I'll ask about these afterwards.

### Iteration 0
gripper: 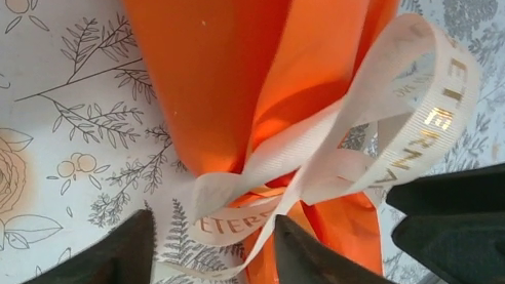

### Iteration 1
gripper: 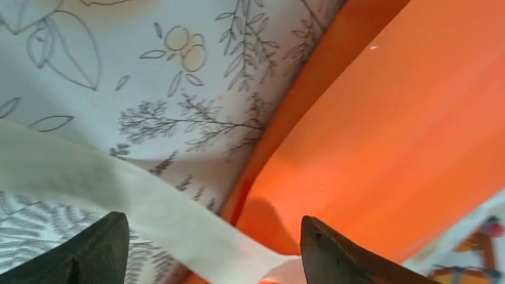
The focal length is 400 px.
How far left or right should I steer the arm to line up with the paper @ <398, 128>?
right by 3.1 inches
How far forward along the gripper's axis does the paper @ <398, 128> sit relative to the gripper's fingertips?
1.7 inches
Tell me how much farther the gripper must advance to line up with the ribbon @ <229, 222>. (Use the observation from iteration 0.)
1.1 inches
